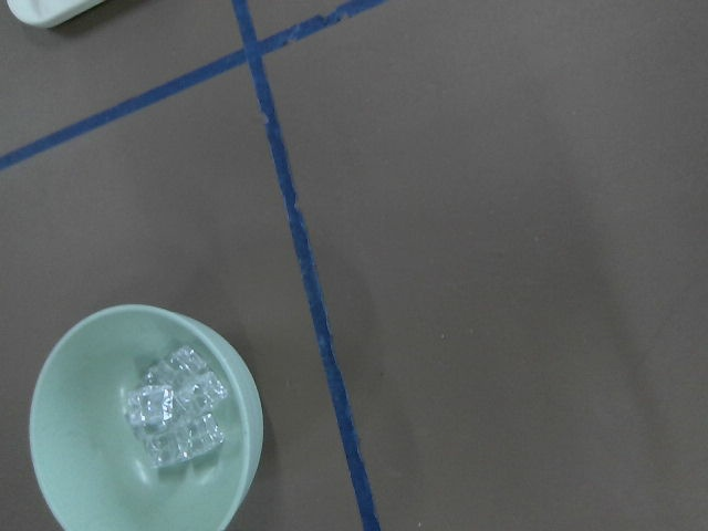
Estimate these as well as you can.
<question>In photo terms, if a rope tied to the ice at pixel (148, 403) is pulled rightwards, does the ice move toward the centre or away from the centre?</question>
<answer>Toward the centre.</answer>
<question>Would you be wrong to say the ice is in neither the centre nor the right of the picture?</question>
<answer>No.</answer>
